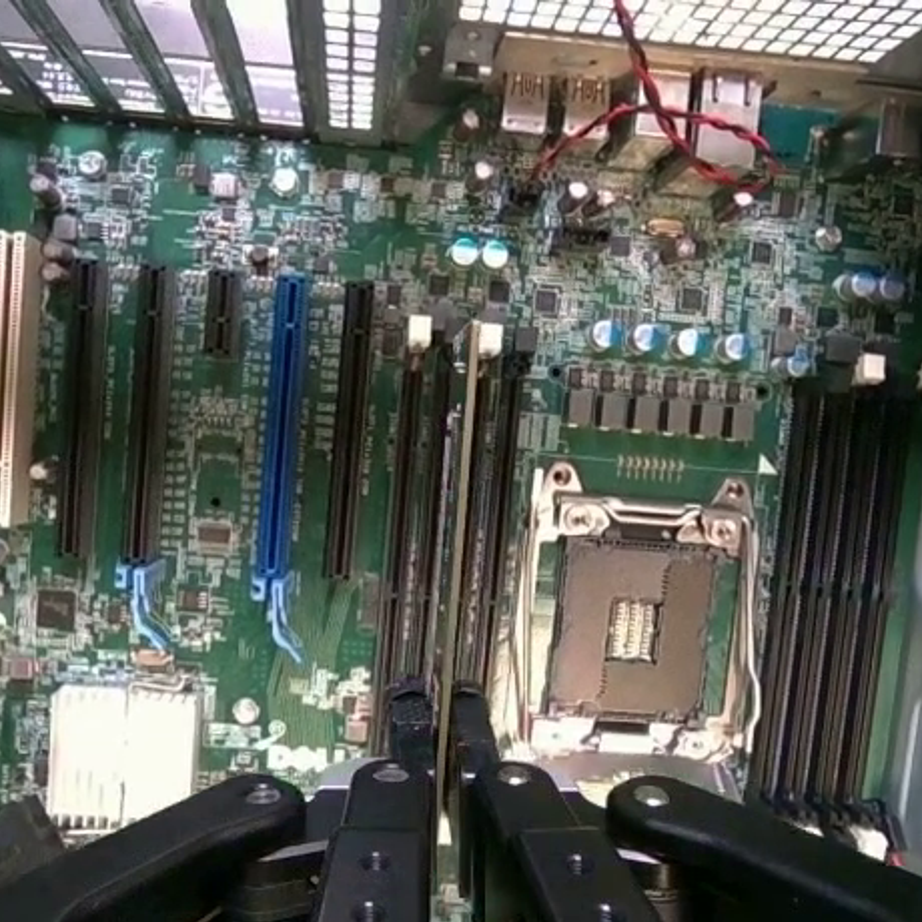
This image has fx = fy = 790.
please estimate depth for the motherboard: 247 mm
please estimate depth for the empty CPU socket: 252 mm
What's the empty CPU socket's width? 48 mm
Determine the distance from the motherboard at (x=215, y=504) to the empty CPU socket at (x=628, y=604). 135 mm
